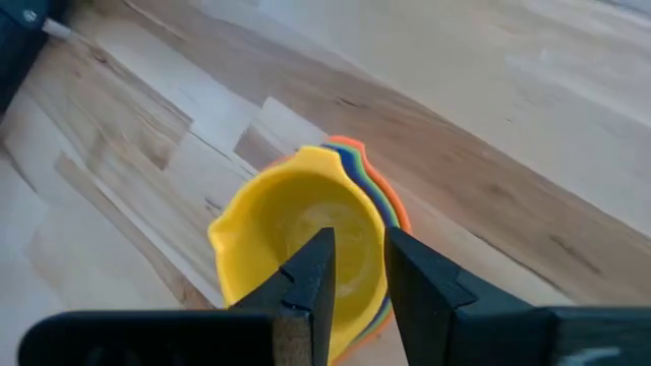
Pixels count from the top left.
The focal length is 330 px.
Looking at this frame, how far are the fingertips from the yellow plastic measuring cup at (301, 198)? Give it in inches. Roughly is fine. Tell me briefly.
I'd put it at 2 inches.
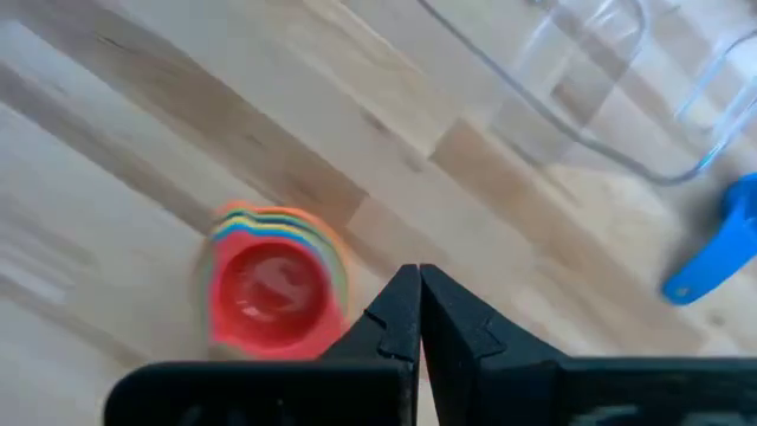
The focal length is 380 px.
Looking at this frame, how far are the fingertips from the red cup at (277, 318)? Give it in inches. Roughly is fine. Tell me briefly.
I'd put it at 5 inches.
